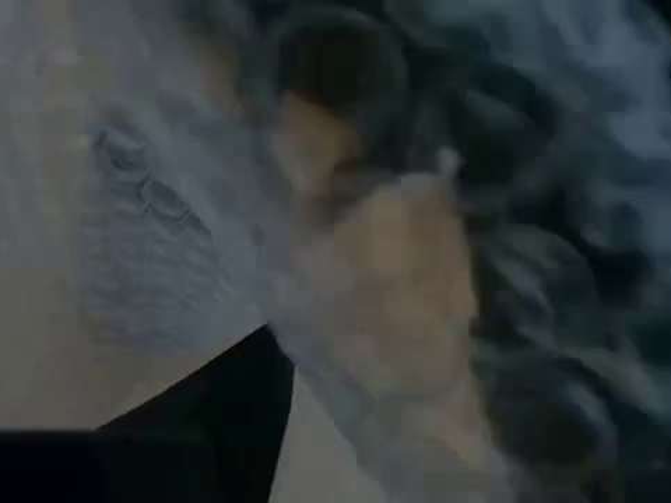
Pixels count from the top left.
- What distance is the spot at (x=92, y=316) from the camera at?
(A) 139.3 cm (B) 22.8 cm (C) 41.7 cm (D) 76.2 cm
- (B)
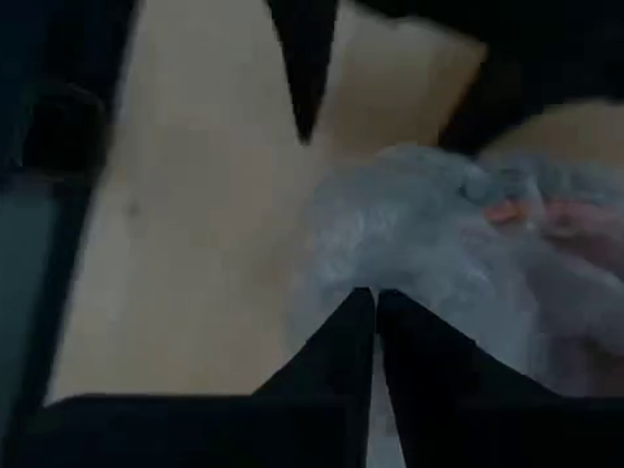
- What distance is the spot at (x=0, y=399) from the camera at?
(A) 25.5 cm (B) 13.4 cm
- (A)
